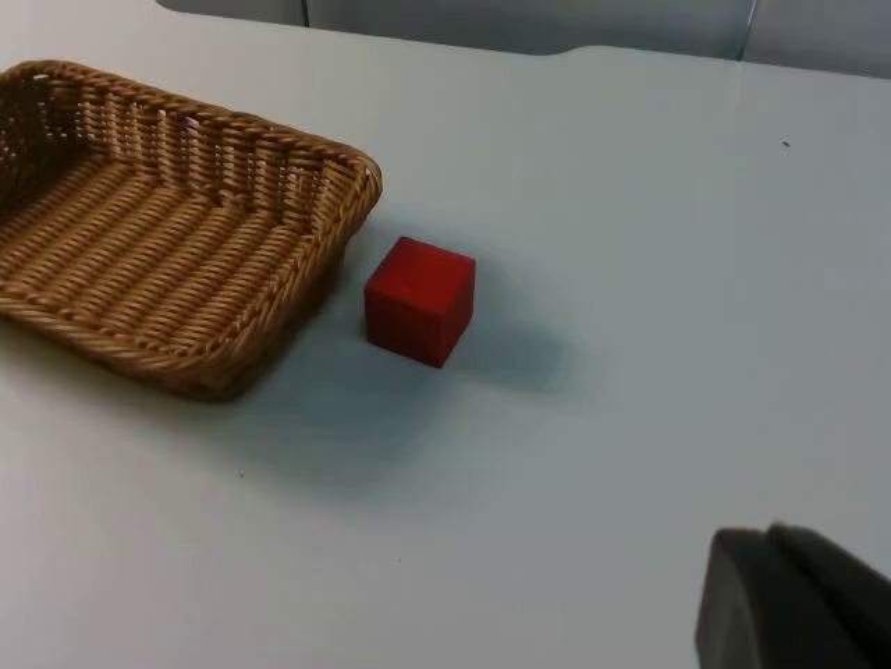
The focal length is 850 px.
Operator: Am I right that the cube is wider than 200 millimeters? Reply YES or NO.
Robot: NO.
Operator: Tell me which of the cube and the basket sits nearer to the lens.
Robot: cube
